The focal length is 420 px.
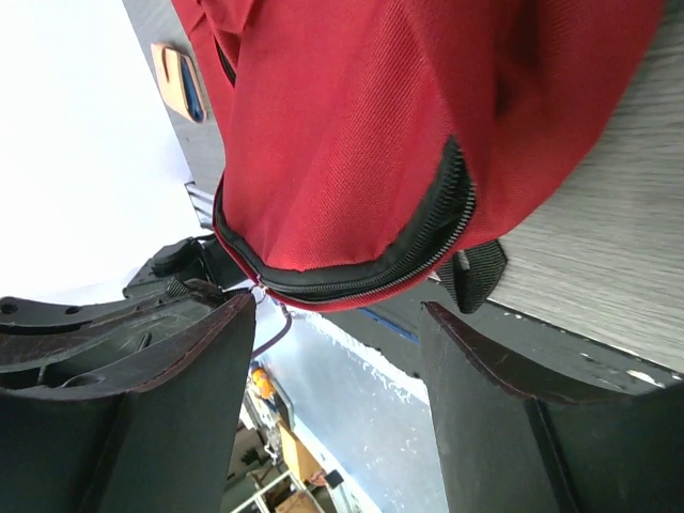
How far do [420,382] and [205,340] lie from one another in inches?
10.24

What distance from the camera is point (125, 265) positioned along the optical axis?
0.707 metres

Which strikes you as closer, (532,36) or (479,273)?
(532,36)

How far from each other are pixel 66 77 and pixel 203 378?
0.687m

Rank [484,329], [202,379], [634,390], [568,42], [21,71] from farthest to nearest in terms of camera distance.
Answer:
[21,71] → [484,329] → [634,390] → [568,42] → [202,379]

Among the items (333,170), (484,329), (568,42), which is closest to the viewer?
(568,42)

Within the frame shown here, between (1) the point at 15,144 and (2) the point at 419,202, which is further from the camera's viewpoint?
(1) the point at 15,144

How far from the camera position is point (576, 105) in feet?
0.416

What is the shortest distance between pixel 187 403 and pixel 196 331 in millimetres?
23

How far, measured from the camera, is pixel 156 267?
427 mm

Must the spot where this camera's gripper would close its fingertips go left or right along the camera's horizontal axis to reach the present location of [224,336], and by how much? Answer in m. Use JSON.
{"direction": "left", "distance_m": 0.029}

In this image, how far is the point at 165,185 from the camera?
711 millimetres

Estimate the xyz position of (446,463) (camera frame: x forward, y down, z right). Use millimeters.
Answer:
(109, 54, 27)

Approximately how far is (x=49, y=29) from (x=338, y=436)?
709mm

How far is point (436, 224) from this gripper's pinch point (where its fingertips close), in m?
0.048

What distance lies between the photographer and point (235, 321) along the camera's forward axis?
12.0 centimetres

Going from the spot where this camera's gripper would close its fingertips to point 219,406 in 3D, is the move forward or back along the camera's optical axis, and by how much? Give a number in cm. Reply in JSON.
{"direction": "back", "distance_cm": 4.3}

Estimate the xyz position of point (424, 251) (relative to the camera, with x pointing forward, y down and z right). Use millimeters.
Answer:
(132, -1, 26)

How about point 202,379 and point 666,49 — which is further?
point 666,49

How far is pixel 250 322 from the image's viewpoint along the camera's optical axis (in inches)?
5.51

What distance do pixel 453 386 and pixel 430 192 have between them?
0.180 ft

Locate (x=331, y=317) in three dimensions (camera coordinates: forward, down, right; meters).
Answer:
(0.427, 0.063, -0.012)

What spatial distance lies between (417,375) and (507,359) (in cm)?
25.1

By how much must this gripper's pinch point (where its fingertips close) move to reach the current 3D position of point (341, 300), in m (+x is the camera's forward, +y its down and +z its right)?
(0.017, 0.000, 0.002)

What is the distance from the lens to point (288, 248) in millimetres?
182

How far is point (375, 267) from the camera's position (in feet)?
0.491

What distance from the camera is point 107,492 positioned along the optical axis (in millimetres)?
62
